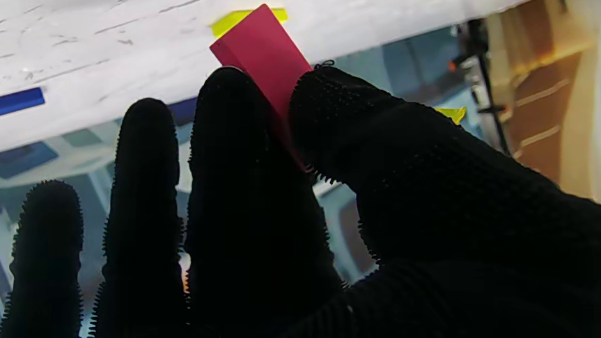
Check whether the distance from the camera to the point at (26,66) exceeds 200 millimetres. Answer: No
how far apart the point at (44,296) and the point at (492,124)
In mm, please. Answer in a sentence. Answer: The distance of the point at (44,296) from the point at (492,124) is about 1333 millimetres.
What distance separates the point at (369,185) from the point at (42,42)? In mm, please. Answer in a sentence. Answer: The point at (42,42) lies at a distance from the point at (369,185) of about 131 millimetres.
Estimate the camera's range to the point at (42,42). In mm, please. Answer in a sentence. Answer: Judging by eye, the point at (42,42) is 127 millimetres from the camera.
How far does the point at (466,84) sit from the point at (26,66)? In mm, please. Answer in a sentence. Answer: The direct distance between the point at (26,66) and the point at (466,84) works out to 1107 millimetres.
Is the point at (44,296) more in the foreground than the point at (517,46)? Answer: Yes
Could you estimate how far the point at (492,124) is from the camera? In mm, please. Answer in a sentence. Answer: The camera's distance to the point at (492,124) comes out to 1257 millimetres.
